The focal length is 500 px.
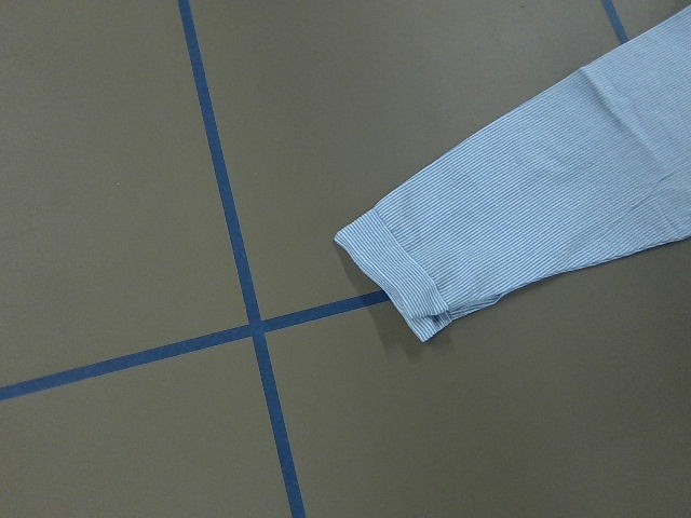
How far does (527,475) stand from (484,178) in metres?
0.244

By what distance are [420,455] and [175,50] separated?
406 mm

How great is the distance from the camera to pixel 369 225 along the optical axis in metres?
0.420

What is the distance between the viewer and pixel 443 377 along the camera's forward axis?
1.312 ft

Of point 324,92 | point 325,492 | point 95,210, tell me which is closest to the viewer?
point 325,492

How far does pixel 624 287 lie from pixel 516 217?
0.108 m

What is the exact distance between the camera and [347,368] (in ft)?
1.303

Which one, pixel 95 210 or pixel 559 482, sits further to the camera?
pixel 95 210

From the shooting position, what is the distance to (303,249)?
0.417 meters

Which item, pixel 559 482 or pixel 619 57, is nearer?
pixel 559 482

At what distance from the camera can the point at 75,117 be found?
1.418ft

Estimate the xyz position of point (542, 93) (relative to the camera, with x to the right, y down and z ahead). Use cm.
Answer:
(18.1, -15.5, 46.2)

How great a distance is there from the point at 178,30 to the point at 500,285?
365mm

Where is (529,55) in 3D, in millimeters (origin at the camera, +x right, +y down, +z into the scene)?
(173, -195, 472)

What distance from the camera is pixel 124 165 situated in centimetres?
42.5

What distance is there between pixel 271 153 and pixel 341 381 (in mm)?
201

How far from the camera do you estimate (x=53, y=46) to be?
44.6 centimetres

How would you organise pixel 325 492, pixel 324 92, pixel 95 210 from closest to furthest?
pixel 325 492, pixel 95 210, pixel 324 92

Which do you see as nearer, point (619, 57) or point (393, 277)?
point (393, 277)

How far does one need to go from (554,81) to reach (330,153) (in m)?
0.222

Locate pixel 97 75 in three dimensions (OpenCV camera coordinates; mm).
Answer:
(-219, -165, 443)

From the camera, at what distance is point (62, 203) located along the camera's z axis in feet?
1.359

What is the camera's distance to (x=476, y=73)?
1.524 ft
